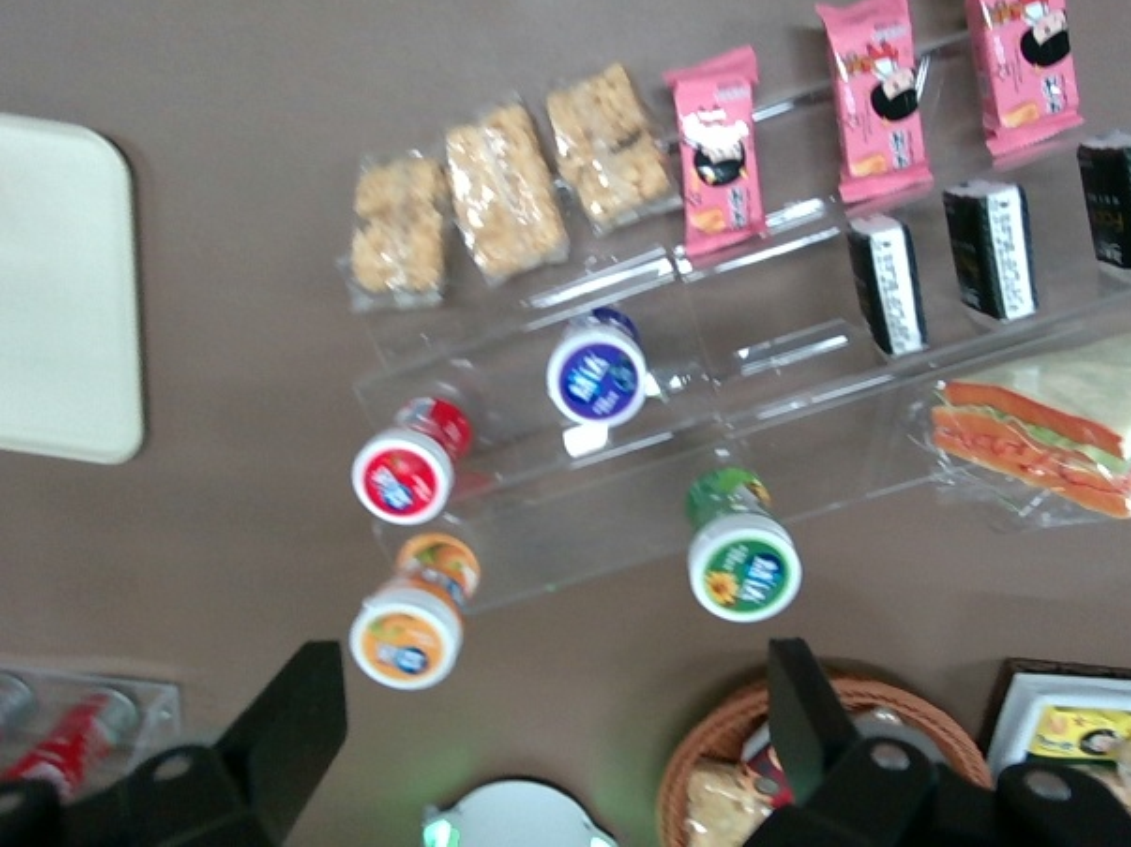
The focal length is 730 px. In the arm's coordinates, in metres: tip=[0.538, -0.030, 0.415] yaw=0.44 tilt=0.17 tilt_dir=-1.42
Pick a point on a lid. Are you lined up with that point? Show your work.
Lid: at (745, 568)
Going straight down, the gripper lands at: (614, 363)
Error right in the picture ≈ 0.067 m
Error up in the picture ≈ -0.092 m
Picture right, in the arm's axes = (cos(yaw), sin(yaw)) = (cos(0.44), sin(0.44)) = (0.905, 0.426)
Picture up, in the arm's axes = (-sin(yaw), cos(yaw)) = (-0.426, 0.905)
Move = error right · picture right + error up · picture up = 0.067 · (0.905, 0.426) + (-0.092) · (-0.426, 0.905) = (0.100, -0.055) m
Target = tip + move = (0.538, -0.030) + (0.100, -0.055) = (0.638, -0.085) m
Length of the move = √(0.100² + (-0.055)²) = 0.114 m
Lined up (within 0.02 m)? 0.114 ≥ 0.02, so no
